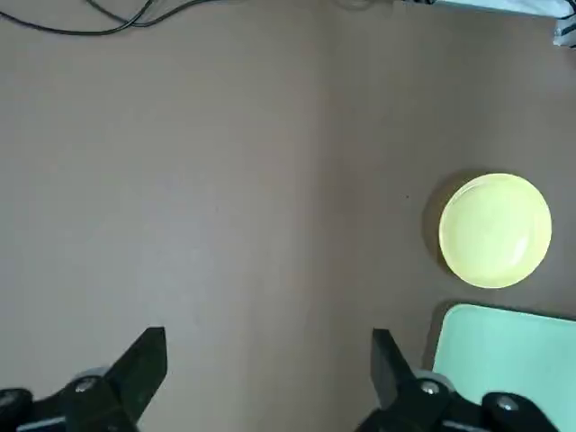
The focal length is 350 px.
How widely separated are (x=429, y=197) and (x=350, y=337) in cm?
26.2

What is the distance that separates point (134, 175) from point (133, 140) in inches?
2.11

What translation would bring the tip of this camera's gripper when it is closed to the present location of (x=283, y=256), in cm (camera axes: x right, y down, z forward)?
(-0.1, 0.5, 40.3)

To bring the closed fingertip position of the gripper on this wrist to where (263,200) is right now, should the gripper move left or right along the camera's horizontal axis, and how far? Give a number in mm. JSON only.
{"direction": "left", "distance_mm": 33}

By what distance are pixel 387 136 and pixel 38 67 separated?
53.9 cm

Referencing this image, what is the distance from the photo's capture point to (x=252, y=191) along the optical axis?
54.7 cm

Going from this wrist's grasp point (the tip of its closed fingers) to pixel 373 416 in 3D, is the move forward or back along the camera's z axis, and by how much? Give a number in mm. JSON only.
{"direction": "back", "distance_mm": 78}

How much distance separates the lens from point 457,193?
0.546m

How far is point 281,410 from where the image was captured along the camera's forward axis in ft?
1.910

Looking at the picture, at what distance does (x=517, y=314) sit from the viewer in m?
0.582

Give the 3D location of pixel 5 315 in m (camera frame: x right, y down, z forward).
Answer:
(-0.449, 0.150, 0.548)

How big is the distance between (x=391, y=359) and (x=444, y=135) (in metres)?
0.520

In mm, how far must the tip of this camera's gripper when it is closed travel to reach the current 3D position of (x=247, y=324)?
431

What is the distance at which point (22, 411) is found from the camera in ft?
0.298

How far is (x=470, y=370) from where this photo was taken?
23.11 inches

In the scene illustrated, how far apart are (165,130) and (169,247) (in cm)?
18.1

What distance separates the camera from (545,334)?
1.929 ft

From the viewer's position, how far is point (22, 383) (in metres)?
0.560

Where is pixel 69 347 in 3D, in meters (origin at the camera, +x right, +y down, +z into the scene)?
(-0.354, 0.205, 0.558)

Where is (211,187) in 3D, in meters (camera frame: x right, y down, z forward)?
(-0.121, -0.052, 0.544)

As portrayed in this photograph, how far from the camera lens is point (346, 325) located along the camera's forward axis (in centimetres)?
57.4

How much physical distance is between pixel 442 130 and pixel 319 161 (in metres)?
0.202
